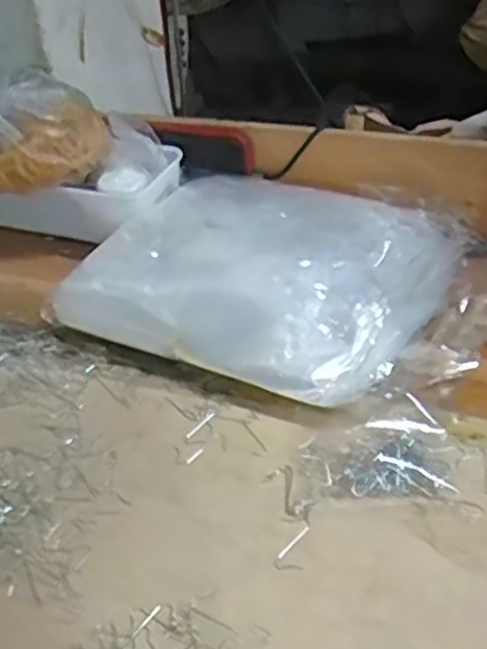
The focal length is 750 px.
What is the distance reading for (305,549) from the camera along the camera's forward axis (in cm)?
42.1

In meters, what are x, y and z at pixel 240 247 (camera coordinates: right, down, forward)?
(-0.002, -0.056, 0.550)

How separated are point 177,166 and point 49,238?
0.463 feet

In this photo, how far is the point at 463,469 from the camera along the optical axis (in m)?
0.451

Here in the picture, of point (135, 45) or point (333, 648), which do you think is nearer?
point (333, 648)

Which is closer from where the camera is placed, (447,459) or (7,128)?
(447,459)

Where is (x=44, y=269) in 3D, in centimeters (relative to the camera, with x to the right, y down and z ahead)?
(-17.1, -4.6, 65.0)

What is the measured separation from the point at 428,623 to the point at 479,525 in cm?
7.1

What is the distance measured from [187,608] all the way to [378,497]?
130 mm

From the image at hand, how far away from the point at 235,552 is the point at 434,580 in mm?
113

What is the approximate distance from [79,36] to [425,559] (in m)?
0.580

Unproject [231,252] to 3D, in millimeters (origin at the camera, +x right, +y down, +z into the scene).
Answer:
(-9, -52, 550)

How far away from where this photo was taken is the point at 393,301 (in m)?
0.519

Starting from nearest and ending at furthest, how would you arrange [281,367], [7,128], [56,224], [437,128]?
[281,367]
[7,128]
[56,224]
[437,128]

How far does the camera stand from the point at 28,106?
607 mm

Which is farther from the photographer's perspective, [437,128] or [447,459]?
[437,128]

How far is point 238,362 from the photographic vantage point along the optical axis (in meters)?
0.508

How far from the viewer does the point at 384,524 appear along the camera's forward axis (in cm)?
42.8

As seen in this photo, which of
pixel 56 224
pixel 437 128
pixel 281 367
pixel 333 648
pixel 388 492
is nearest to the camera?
pixel 333 648

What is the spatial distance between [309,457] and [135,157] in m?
0.313

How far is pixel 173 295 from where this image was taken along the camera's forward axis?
540 mm

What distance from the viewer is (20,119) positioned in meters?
0.605

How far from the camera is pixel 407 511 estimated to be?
43.3 cm
